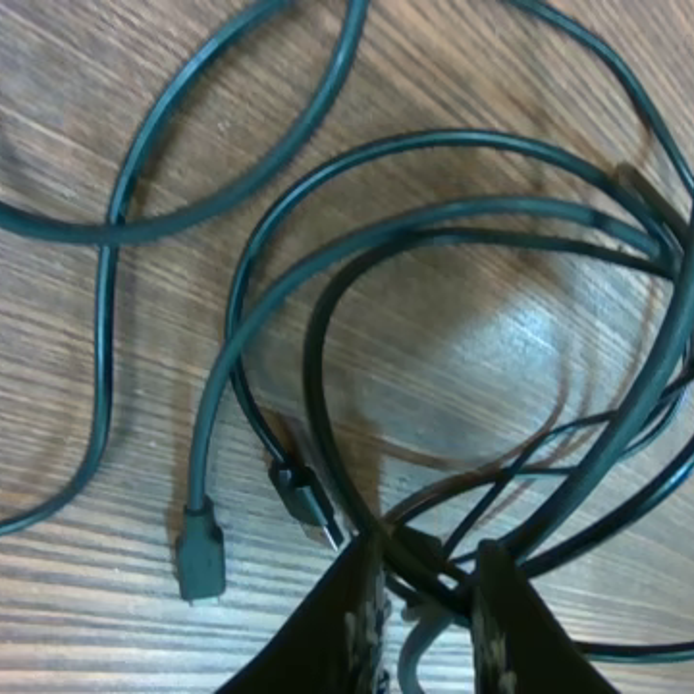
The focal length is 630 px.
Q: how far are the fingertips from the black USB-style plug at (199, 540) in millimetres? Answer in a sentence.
The separation between the fingertips and the black USB-style plug at (199, 540) measures 94 millimeters.

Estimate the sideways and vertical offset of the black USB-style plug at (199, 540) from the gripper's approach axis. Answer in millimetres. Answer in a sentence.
To center the black USB-style plug at (199, 540) on the tool axis, the gripper moves 62 millimeters left and 46 millimeters down.

